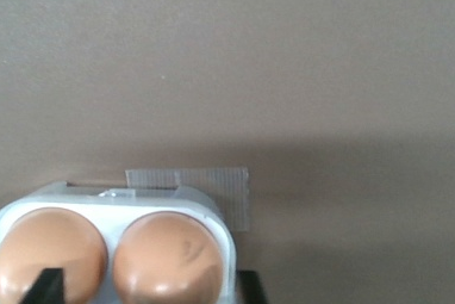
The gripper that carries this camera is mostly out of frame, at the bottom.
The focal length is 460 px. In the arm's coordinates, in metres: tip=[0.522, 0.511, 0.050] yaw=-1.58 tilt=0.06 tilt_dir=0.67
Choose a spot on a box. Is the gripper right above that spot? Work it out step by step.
Box: pixel (107, 210)
Where the gripper would land: (152, 292)
Error right in the picture ~ -0.019 m
Error up in the picture ~ 0.024 m
Picture right, in the arm's axes = (cos(yaw), sin(yaw)) = (cos(-1.58), sin(-1.58)) = (-0.009, -1.000)
Picture up, in the arm's axes = (-sin(yaw), cos(yaw)) = (1.000, -0.009)
Move = error right * picture right + error up * picture up = -0.019 * (-0.009, -1.000) + 0.024 * (1.000, -0.009) = (0.024, 0.019) m
Goal = tip + move = (0.522, 0.511) + (0.024, 0.019) = (0.546, 0.530) m
Distance to move = sqrt(0.024**2 + 0.019**2) = 0.031 m
Lined up (within 0.02 m)? 0.031 >= 0.02, so no
